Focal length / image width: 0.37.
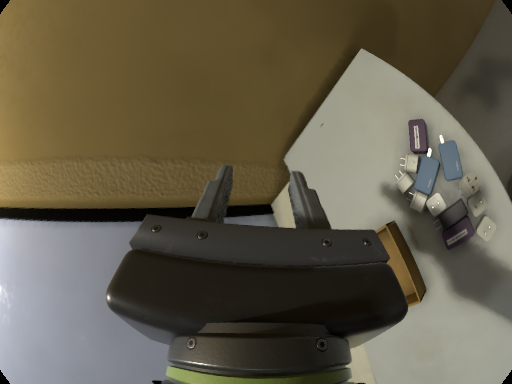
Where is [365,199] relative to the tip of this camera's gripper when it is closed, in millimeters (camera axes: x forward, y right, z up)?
(219, 248, -29)

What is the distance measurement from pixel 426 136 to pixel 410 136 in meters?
0.03

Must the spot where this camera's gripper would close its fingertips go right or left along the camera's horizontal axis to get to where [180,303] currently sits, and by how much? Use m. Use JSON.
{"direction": "left", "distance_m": 0.026}

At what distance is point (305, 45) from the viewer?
0.35 metres

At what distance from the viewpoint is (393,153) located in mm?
317

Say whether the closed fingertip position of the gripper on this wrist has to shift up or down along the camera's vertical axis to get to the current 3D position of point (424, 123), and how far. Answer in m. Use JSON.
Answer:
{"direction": "up", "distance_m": 0.112}

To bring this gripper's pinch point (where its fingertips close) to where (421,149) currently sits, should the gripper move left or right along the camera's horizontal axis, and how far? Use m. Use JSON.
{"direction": "right", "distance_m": 0.294}

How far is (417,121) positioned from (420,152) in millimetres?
58

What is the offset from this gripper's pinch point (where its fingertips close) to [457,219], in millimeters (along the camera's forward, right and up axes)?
(12, 322, -57)

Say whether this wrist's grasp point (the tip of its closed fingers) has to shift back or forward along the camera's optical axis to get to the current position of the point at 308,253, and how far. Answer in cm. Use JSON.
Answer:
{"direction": "back", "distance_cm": 9.7}

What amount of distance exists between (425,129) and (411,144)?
0.04 meters

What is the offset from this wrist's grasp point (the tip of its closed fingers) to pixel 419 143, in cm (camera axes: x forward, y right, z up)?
(7.9, 29.3, 7.6)

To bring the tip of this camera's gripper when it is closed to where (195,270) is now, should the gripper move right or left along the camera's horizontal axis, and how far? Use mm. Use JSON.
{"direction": "left", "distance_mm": 24}

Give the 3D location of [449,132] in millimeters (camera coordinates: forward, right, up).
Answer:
(201, 357, 110)

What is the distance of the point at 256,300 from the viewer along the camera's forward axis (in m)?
0.05

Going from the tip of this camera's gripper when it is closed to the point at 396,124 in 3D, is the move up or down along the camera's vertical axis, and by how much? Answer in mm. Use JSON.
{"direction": "up", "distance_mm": 131}

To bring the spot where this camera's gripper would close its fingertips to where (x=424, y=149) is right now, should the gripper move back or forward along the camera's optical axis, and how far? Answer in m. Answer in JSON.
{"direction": "forward", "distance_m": 0.071}

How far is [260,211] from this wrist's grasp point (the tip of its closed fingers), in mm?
561

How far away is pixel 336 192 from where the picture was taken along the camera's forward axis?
45.7 centimetres

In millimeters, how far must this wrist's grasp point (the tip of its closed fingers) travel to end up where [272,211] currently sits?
590
